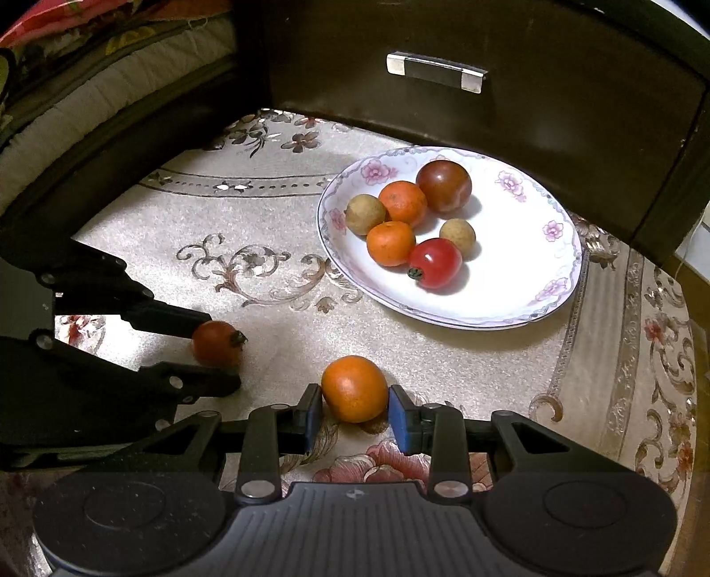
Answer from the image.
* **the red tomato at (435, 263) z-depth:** 18.2 cm
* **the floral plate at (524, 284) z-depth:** 19.3 cm
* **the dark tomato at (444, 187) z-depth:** 21.3 cm
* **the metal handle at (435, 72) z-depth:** 21.9 cm
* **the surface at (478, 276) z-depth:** 20.4 cm
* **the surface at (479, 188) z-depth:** 24.7 cm
